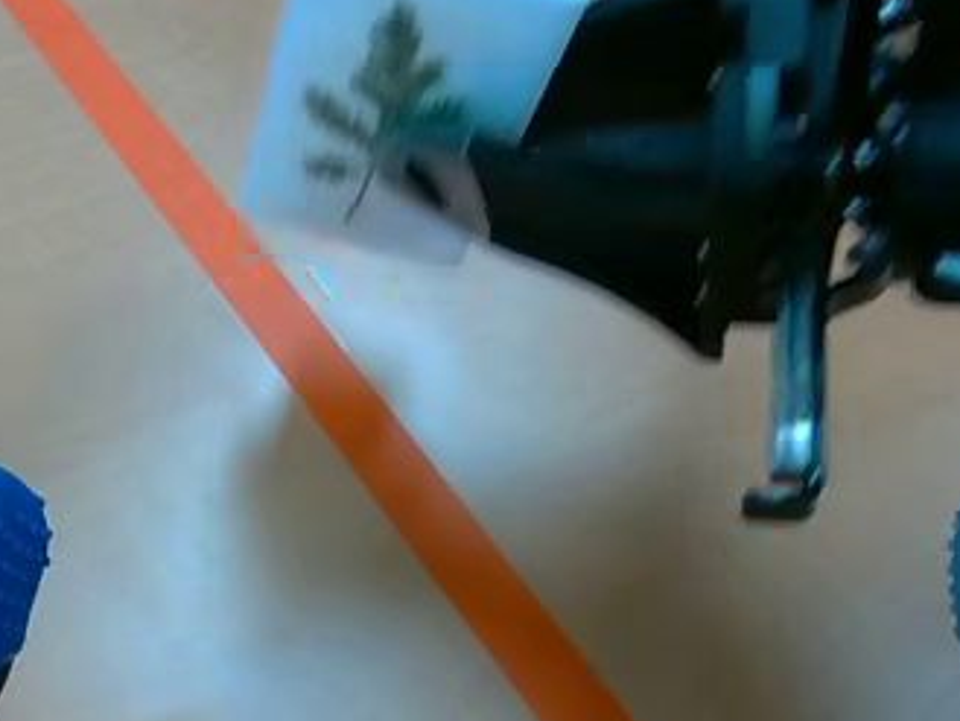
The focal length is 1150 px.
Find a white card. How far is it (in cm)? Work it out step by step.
Pixel: (415, 18)
Edge pixels: (276, 50), (526, 121)
Size in the image = √((526 - 276)² + (121 - 50)²) = 260 px
True size ≈ 5.4 cm
Depth = focal length · true size / size in the image = 1150 · 5.4 / 260 = 23.9 cm
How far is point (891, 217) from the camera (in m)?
0.215
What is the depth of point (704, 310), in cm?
23.0
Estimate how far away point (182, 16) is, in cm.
37.8
